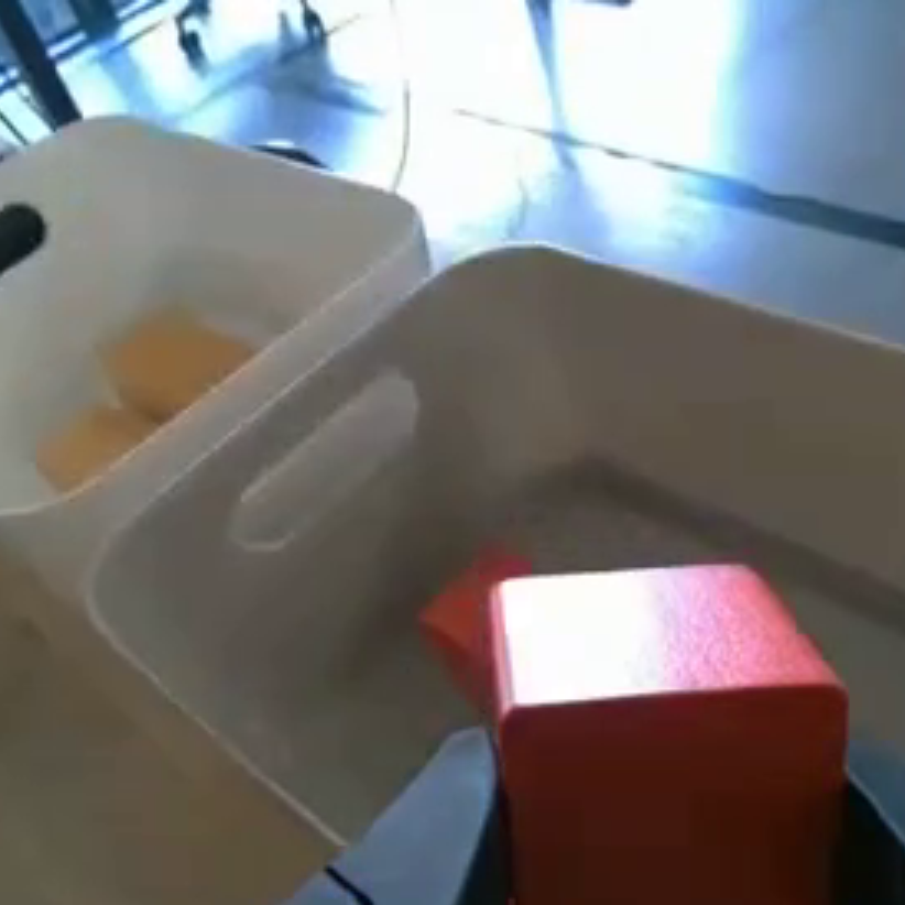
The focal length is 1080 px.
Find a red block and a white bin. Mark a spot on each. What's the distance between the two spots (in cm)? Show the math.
Red block: pixel (668, 688), depth ≈ 9.0 cm
White bin: pixel (189, 219), depth ≈ 40.9 cm
Difference across the image ≈ 21.3 cm
Depth difference = 40.9 - 9.0 = 31.9 cm
Straight-line distance = sqrt(difference across the image^2 + depth difference^2) = sqrt(21.3^2 + 31.9^2) = 38.4 cm
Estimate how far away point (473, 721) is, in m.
0.276
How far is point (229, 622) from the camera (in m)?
0.253
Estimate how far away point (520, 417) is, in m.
0.293
